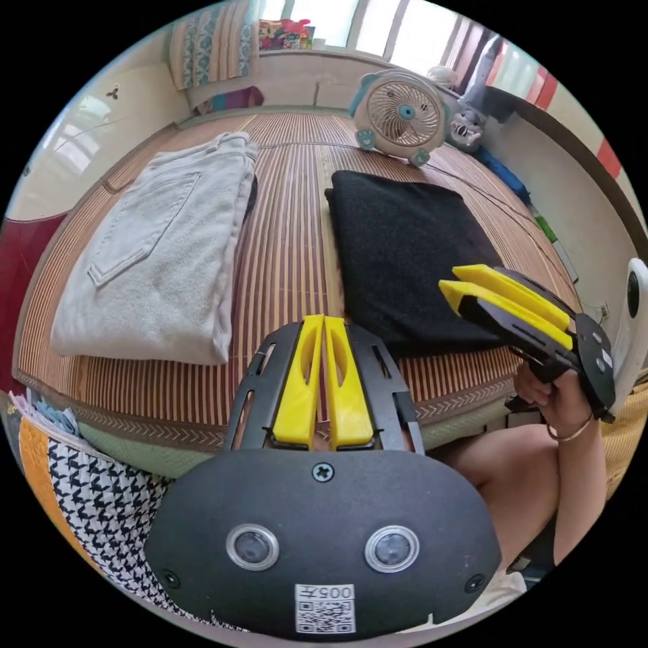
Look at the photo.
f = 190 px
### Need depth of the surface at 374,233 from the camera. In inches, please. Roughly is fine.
11

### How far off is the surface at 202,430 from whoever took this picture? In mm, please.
195

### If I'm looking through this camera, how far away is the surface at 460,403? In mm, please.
252

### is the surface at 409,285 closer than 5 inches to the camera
No

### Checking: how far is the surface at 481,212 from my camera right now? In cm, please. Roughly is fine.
45

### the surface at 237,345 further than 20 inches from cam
No

